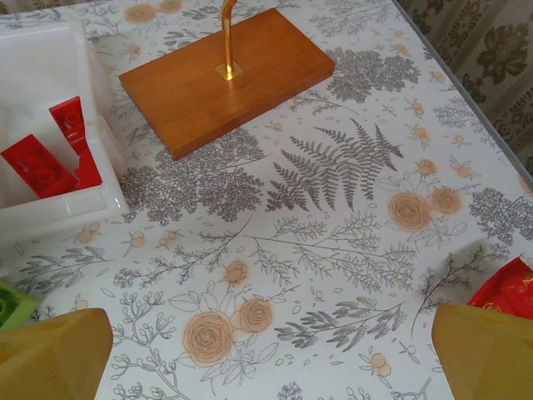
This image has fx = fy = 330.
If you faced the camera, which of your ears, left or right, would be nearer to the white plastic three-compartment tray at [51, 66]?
Right.
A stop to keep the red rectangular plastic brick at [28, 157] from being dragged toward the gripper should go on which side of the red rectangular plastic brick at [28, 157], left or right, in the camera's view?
Right.
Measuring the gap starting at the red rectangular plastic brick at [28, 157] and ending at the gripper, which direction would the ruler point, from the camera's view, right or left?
Right.
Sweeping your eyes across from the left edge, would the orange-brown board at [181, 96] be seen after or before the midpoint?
Before.
